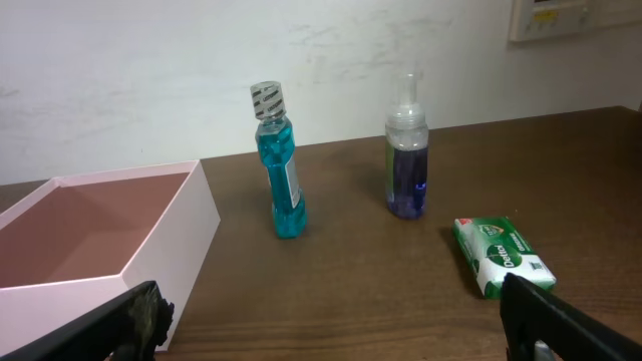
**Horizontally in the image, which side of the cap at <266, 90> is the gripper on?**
Right.

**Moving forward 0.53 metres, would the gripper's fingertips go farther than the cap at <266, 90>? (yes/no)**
Yes.

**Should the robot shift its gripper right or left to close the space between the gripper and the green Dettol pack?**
Right.

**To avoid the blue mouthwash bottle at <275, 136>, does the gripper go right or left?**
Right.

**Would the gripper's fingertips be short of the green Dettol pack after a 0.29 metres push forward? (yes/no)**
No.

